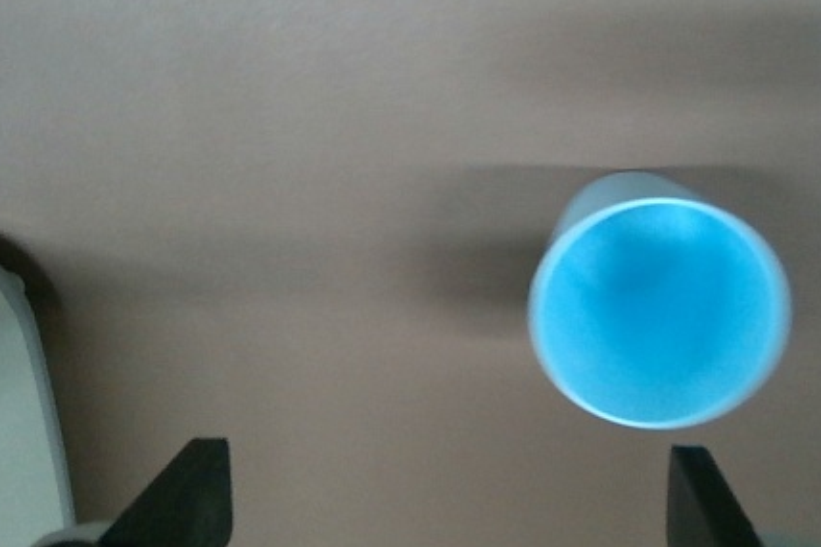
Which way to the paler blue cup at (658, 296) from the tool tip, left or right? Right.
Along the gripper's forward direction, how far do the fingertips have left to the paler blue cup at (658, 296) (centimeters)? About 14.3 cm.
